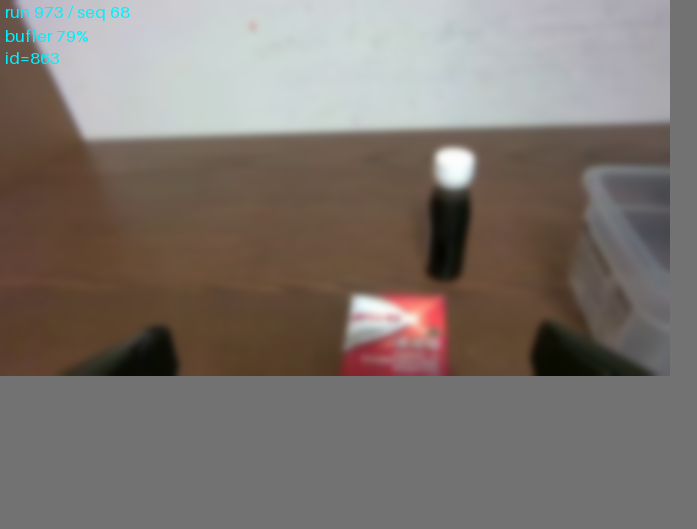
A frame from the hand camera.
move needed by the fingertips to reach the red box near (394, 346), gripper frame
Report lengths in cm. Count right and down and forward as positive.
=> 2.9, 9.0, 8.5
